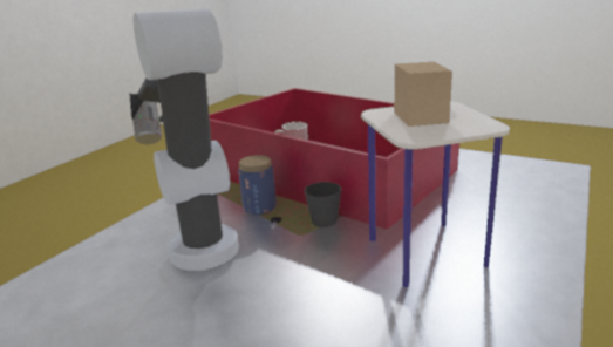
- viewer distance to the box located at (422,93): 32.5 in
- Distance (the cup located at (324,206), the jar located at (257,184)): 6.9 in
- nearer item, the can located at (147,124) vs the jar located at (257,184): the jar
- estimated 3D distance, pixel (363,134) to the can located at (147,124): 24.5 in
